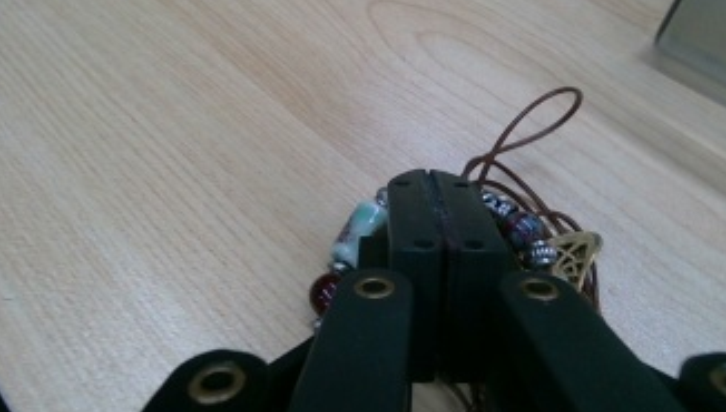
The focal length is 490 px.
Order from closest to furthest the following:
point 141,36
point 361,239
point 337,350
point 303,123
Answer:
point 337,350
point 361,239
point 303,123
point 141,36

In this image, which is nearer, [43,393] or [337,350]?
[337,350]

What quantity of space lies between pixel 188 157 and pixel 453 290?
8.8 cm

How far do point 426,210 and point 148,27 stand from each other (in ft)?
0.408

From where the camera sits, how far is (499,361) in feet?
0.233

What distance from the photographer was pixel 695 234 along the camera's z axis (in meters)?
0.108

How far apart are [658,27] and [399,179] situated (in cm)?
10.3

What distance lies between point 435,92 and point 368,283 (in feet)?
0.259

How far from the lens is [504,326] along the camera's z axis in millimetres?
68

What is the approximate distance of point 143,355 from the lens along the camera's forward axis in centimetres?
10.9

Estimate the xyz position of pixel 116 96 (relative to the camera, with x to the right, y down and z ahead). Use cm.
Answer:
(-7.3, -3.2, 14.6)

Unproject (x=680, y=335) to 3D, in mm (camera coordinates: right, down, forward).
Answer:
(67, 27, 99)

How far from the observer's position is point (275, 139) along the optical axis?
5.22 inches

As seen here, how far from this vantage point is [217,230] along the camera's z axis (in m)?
0.122

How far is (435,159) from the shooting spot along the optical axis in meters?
0.125

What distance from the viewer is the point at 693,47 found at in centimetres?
13.3

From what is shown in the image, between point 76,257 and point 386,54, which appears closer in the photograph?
point 76,257
